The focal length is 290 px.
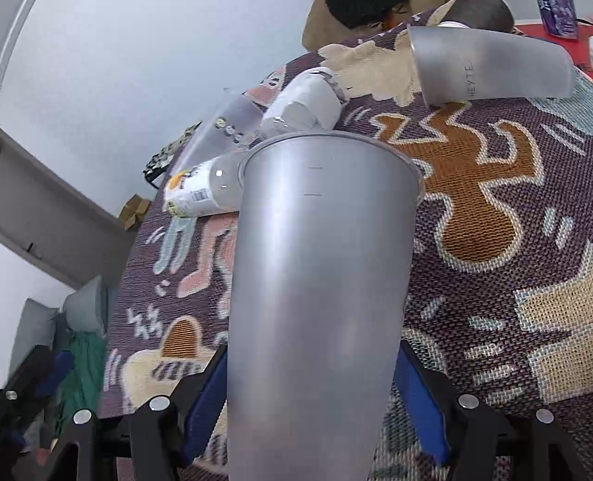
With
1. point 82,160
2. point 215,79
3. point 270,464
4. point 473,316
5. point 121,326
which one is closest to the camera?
point 270,464

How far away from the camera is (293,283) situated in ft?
0.284

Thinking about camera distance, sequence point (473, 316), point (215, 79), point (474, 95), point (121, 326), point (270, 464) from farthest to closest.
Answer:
1. point (215, 79)
2. point (121, 326)
3. point (474, 95)
4. point (473, 316)
5. point (270, 464)

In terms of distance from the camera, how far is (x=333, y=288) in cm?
8.4

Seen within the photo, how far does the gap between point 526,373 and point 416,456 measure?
0.230ft

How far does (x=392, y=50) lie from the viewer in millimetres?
346

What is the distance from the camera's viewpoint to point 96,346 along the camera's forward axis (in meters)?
1.200

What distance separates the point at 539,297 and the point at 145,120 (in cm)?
225.6

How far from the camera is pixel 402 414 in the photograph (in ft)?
0.396

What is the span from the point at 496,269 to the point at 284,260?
12.5 centimetres

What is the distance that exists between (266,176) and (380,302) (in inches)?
2.31

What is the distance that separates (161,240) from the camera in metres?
0.389

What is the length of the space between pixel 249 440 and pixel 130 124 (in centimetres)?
230.1

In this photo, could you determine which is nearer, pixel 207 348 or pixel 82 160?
pixel 207 348

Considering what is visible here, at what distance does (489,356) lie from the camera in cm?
11.1

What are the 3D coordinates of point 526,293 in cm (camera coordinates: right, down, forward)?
(12.2, 2.5, 11.4)

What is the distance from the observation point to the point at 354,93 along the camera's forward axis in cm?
33.1

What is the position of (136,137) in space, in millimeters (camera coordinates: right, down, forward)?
(-1232, -825, 1863)

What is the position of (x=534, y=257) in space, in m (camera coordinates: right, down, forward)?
(0.135, 0.006, 0.121)

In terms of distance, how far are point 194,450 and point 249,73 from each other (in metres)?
1.867

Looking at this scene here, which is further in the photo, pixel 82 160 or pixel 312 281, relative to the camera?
pixel 82 160

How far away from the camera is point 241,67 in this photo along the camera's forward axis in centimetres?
150.9

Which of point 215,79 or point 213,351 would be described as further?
point 215,79
